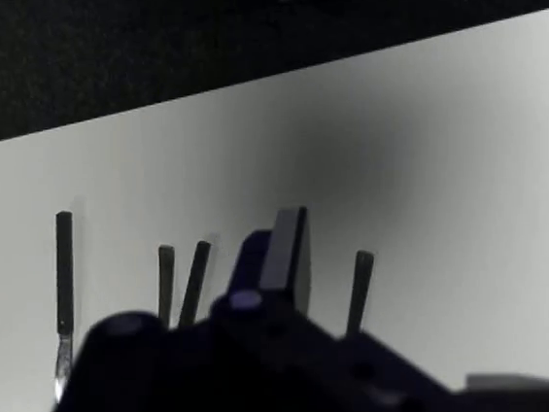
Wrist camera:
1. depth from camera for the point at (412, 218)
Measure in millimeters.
494 mm
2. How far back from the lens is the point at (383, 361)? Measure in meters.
0.094 m
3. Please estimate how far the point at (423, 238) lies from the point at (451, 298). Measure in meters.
0.051 m
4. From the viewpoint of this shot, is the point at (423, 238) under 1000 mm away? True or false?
true
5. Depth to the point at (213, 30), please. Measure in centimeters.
135.9 cm
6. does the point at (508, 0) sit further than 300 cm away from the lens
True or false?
false
